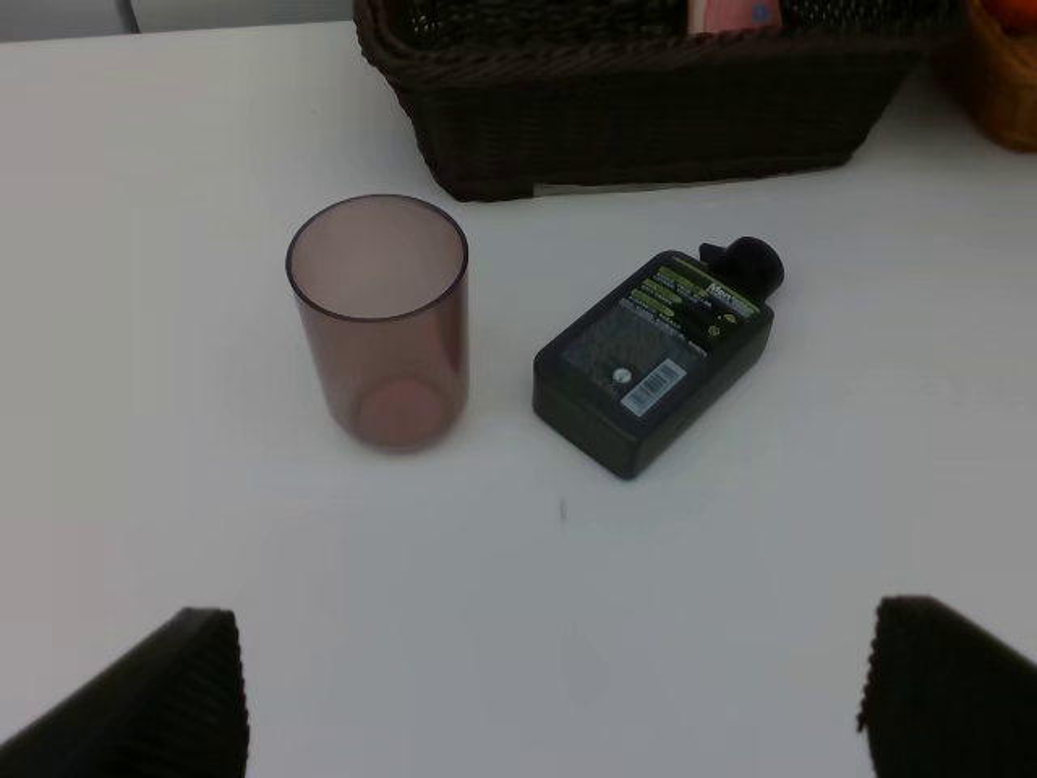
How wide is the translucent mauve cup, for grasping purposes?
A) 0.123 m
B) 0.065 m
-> B)
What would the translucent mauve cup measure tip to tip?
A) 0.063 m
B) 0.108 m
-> B)
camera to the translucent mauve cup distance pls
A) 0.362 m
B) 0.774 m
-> A)
